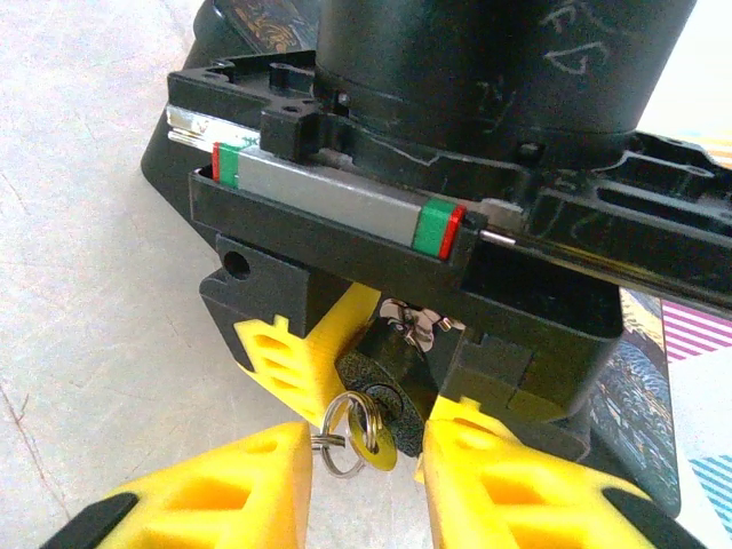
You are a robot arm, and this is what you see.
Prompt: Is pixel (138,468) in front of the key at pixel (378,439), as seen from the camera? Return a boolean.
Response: False

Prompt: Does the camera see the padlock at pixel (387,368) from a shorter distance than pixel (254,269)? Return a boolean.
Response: False

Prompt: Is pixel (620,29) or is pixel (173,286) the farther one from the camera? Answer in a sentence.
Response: Pixel (173,286) is farther.

